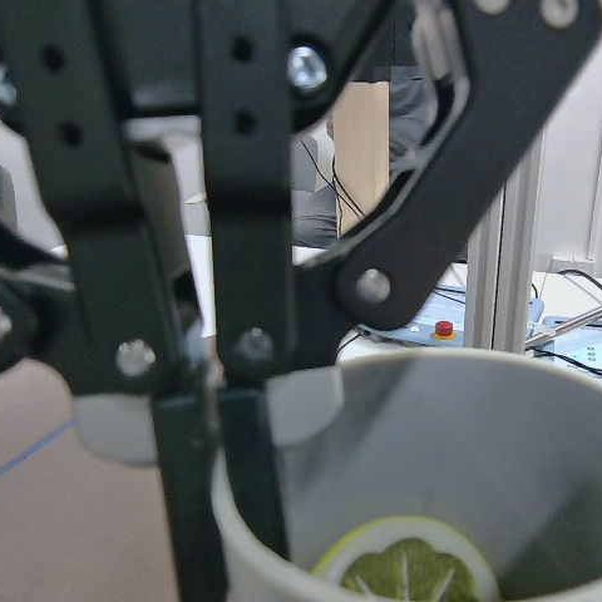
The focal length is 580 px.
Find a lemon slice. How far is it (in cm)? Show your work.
Location: (394, 557)
Opposite edges: (326, 554), (485, 561)
Apparent span = sqrt((485 - 326)**2 + (561 - 554)**2) = 159 px
Real span ~ 4.4 cm
Depth = focal length * real span / apparent span = 580 * 4.4 / 159 = 16.1 cm
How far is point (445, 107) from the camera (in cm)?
8.9
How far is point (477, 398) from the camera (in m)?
0.16
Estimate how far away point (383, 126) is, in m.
1.25
